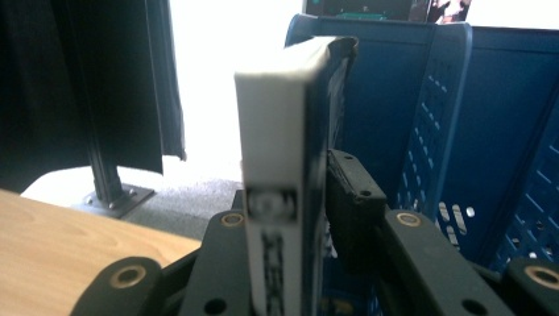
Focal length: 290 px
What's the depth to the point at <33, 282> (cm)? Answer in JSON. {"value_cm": 30.9}
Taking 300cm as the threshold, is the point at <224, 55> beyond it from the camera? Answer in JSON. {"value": false}
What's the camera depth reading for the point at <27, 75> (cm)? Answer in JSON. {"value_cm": 113.8}
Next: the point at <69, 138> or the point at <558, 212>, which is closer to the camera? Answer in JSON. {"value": "point at <558, 212>"}
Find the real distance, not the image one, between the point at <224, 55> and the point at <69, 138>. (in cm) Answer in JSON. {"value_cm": 87.2}
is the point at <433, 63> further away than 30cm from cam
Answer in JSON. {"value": false}
